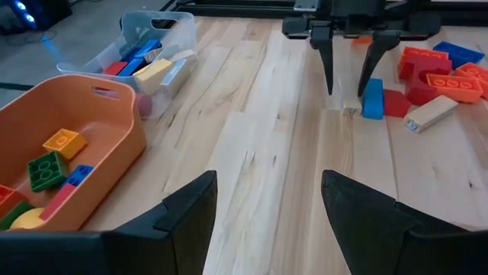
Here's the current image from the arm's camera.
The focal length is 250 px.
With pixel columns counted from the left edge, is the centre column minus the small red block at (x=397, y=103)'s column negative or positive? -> Negative.
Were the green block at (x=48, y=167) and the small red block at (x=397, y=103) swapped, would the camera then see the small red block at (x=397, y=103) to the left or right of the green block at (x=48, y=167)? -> Left.
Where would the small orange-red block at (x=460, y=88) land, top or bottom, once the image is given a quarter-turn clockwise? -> Bottom.
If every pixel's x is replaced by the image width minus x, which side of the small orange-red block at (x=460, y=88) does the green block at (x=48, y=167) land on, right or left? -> Right.
